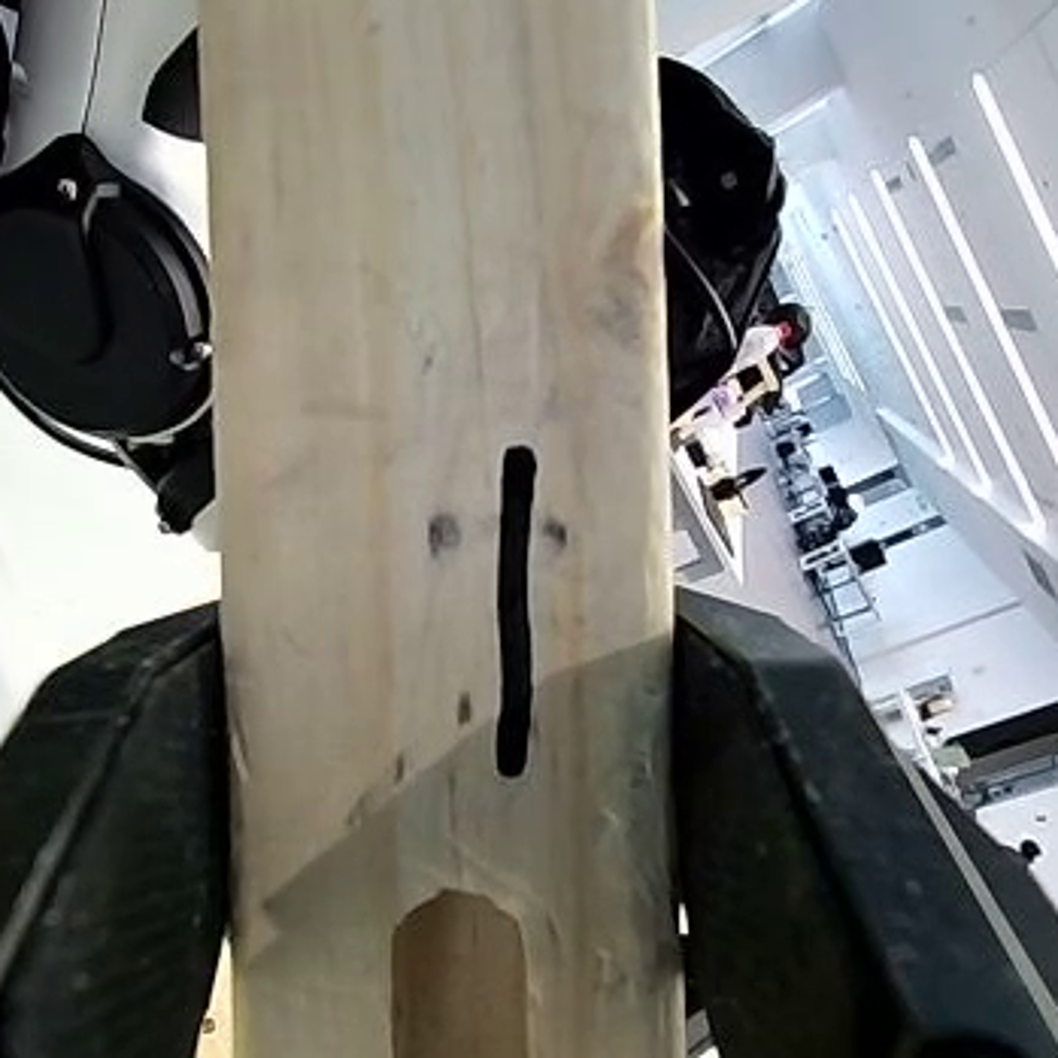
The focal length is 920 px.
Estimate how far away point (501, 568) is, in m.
0.08
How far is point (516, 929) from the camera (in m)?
0.08
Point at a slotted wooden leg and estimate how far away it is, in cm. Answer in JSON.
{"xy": [428, 7], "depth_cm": 7.8}
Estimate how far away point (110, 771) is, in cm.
6.4
